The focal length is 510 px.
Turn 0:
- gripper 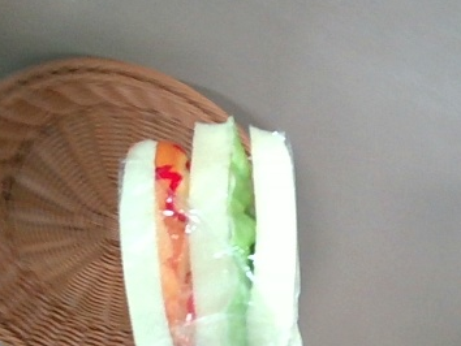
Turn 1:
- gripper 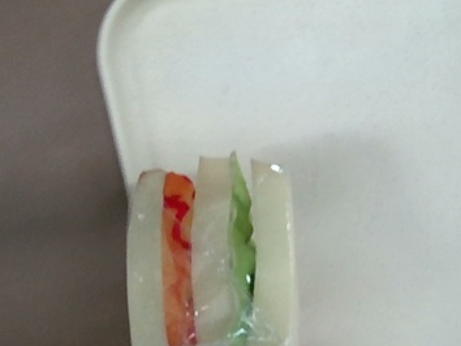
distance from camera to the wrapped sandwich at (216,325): 12.4 cm
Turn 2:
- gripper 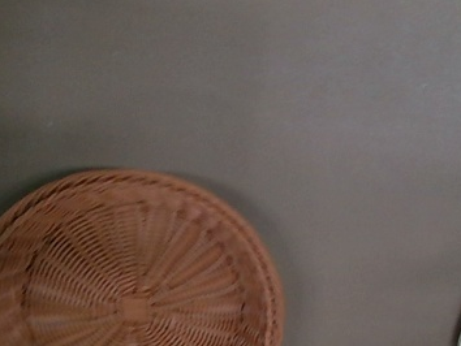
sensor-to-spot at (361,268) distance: 54.4 cm
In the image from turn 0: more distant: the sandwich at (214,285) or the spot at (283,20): the spot at (283,20)
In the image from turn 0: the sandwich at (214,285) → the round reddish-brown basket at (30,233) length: 39.6 cm
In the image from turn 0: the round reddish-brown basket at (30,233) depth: 49.1 cm
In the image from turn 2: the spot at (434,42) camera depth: 51.2 cm
